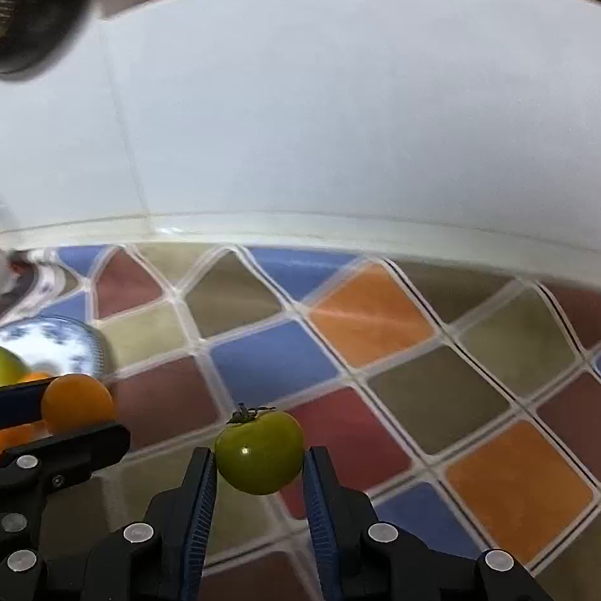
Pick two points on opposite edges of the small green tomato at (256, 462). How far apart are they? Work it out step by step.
Actual size ≈ 2.8 cm
Endpoints: (252, 494), (265, 408)
Size in pixels = sqrt((265 - 252)^2 + (494 - 408)^2) = 87 px
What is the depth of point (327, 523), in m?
0.081
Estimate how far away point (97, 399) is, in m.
0.155
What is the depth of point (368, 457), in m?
0.195
